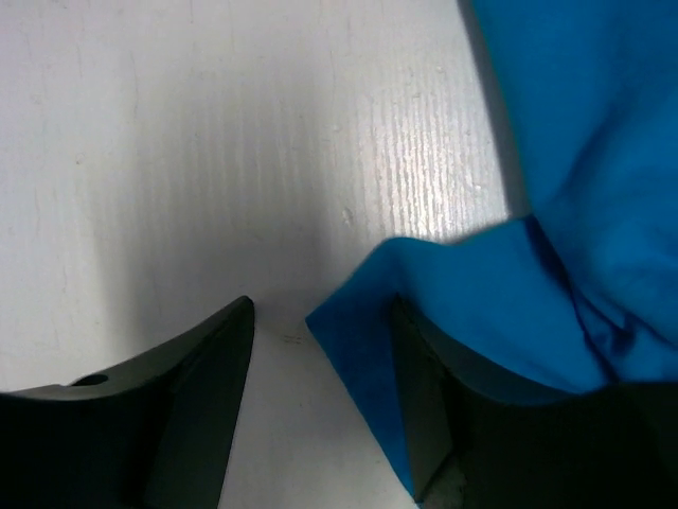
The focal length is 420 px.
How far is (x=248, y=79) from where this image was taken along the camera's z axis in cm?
14.0

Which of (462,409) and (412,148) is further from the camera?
(412,148)

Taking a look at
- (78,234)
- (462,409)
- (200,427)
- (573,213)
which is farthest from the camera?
(78,234)

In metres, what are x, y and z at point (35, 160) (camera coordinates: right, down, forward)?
(-0.106, -0.035, 0.143)

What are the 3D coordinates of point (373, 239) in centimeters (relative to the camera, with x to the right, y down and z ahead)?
(1.2, -0.8, 14.6)

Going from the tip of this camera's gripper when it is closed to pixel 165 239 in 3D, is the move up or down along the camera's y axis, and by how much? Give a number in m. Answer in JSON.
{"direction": "up", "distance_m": 0.024}

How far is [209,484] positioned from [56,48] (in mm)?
147

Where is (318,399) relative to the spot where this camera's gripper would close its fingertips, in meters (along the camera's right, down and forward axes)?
(-0.001, 0.035, 0.004)

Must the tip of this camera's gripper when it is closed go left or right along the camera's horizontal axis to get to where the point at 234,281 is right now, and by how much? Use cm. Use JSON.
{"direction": "left", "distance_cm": 3.1}

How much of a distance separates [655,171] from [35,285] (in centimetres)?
20.4

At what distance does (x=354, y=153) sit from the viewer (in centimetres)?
14.3

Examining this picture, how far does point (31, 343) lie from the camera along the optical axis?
15.0cm

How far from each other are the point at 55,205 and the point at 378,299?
119mm

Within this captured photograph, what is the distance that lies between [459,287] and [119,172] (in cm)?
12.5

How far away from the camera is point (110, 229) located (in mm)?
146

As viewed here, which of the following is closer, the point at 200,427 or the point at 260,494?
the point at 200,427

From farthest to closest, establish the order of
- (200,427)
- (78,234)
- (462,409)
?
1. (78,234)
2. (200,427)
3. (462,409)

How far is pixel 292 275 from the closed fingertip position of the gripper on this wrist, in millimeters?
15

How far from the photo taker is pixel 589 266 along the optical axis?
0.121m

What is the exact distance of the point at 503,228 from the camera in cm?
14.3

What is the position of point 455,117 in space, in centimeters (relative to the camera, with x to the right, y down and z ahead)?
(4.0, -4.9, 14.2)

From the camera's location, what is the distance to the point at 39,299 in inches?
5.84

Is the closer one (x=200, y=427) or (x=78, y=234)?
(x=200, y=427)

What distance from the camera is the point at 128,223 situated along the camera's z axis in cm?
14.5

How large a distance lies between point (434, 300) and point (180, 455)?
9.3 cm

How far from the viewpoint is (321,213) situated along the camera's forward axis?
0.476ft

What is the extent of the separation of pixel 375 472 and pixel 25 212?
15.8 centimetres
